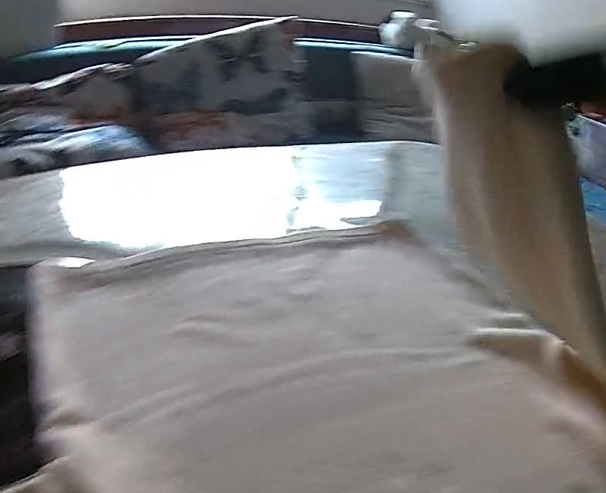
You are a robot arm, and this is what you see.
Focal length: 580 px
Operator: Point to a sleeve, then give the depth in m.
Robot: (520,213), 0.2 metres
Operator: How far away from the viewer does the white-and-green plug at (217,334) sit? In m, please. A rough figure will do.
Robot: Not in frame.
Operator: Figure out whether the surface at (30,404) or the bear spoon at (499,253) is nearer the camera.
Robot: Not in frame.
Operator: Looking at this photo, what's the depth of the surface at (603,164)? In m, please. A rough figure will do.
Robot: 2.0
